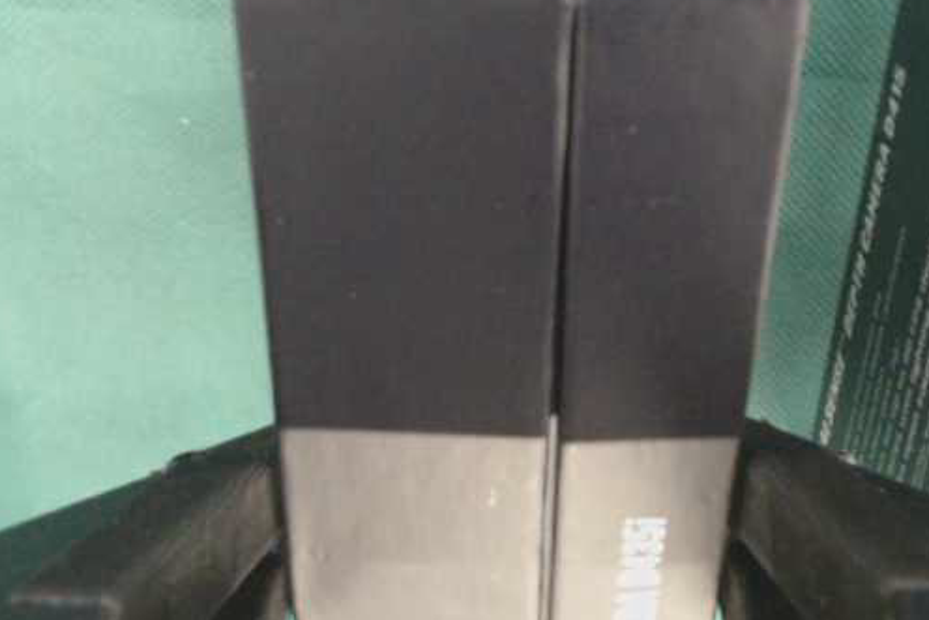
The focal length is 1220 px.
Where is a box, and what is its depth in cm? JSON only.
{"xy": [405, 62], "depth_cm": 10.4}
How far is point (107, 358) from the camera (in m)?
0.258
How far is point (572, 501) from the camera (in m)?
0.129
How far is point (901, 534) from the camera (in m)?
0.106
